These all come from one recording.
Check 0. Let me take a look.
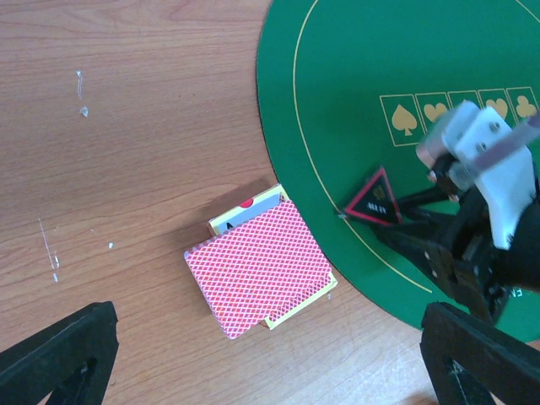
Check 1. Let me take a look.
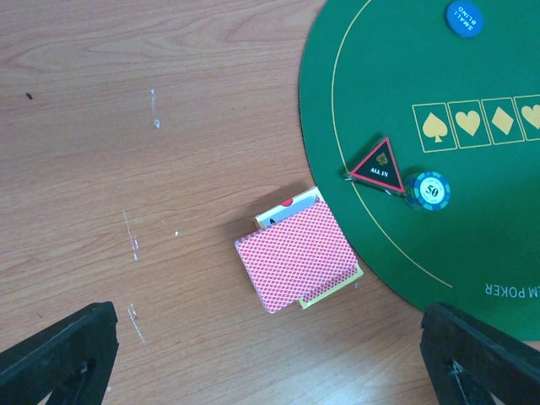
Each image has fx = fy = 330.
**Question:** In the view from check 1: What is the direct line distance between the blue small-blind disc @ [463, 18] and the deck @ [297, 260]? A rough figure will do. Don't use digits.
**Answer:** thirty-six centimetres

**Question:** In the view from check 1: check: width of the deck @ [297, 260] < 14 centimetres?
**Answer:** yes

